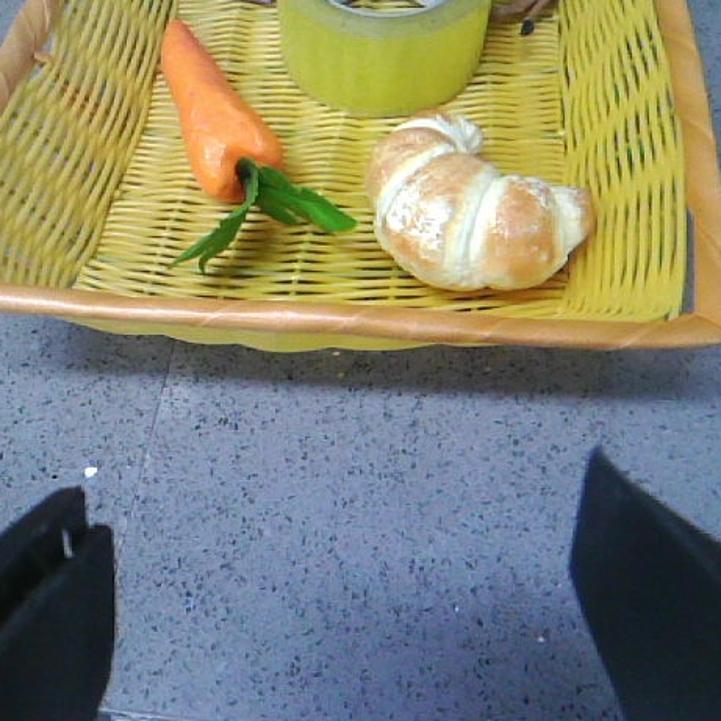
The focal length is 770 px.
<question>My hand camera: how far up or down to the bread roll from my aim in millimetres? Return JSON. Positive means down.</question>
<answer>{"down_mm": -3}</answer>
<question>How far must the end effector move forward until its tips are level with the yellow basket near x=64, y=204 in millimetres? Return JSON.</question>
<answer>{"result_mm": 239}</answer>
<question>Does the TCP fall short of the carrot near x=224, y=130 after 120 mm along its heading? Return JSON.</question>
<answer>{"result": true}</answer>
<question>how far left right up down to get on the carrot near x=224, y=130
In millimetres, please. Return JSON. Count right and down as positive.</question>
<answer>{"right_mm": -47, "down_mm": -33}</answer>
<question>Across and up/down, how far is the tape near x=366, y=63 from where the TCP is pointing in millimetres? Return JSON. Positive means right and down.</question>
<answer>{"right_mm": 16, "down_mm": -60}</answer>
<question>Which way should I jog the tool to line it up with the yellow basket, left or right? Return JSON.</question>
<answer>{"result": "left"}</answer>
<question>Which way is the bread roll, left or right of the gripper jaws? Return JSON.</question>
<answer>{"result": "right"}</answer>
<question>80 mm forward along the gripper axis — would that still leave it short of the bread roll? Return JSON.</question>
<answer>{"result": true}</answer>
